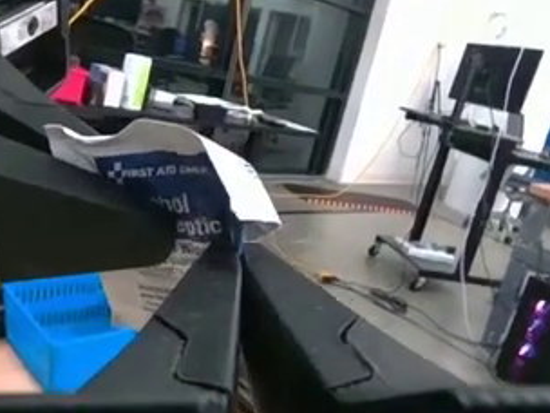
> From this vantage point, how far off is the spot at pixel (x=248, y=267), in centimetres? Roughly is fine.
9 centimetres
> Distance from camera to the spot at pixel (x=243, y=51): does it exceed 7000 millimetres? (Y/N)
N
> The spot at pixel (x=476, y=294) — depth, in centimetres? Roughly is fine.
365 centimetres
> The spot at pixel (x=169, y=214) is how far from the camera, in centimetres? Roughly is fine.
11 centimetres
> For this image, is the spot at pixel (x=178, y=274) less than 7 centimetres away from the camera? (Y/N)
N
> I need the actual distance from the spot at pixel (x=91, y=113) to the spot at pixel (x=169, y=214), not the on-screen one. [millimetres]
2255 millimetres
